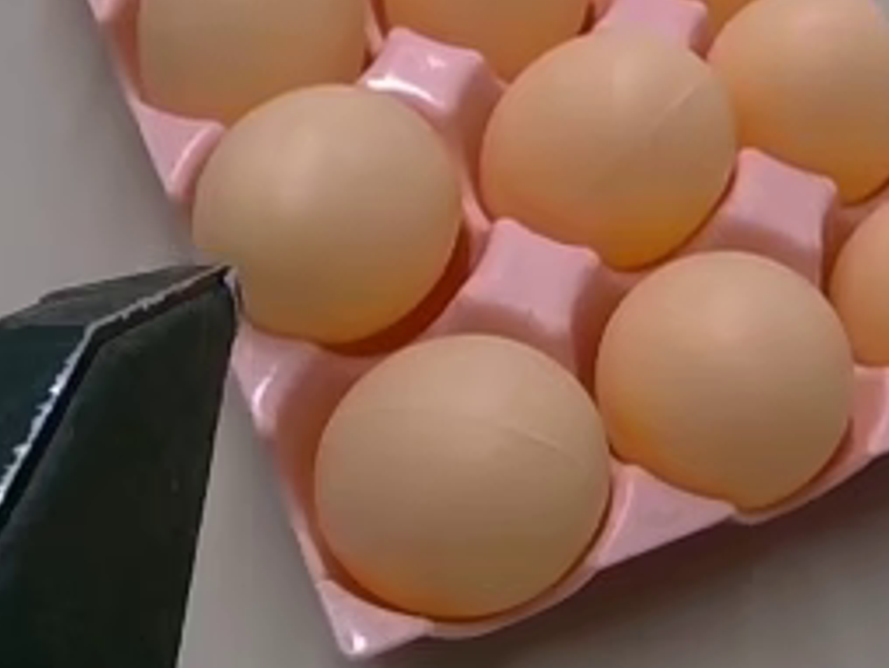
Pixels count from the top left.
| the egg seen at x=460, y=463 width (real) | 4.1 cm |
